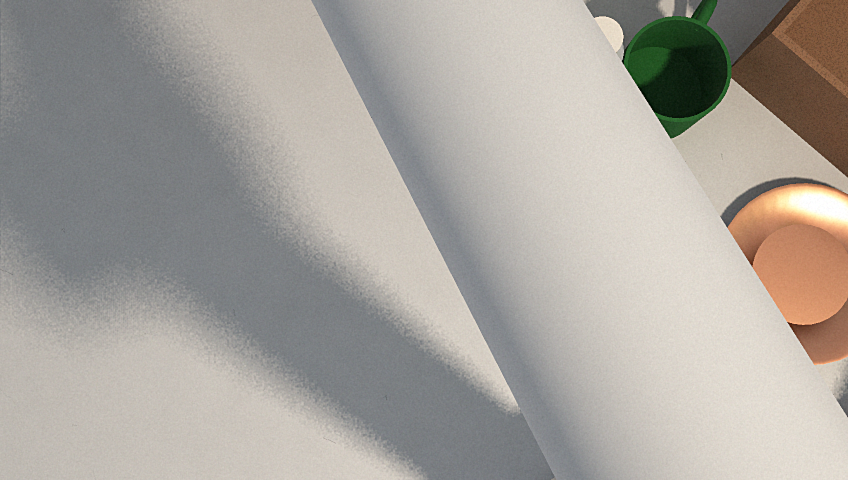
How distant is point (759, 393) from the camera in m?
0.263

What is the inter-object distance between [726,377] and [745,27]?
71.0 cm

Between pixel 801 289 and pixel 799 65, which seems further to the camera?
pixel 801 289

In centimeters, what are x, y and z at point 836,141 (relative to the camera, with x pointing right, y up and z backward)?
(32.8, 7.8, -85.7)

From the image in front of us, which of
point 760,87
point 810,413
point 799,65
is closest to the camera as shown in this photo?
point 810,413

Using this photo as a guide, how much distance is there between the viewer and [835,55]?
905mm

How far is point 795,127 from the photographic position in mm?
893

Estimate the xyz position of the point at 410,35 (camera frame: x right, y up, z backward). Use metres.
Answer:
(-0.004, 0.060, -0.314)

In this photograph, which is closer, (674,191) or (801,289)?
(674,191)

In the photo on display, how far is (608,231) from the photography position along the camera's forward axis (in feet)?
0.917

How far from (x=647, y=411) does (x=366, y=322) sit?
0.633 meters

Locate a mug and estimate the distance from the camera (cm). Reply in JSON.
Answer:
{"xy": [680, 67], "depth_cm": 90.3}

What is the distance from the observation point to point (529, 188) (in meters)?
0.288

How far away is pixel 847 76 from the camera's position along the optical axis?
904 mm

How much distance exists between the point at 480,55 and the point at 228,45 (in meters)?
0.641

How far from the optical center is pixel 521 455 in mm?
879

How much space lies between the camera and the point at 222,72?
90.6 centimetres

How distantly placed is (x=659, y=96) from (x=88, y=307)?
0.505m
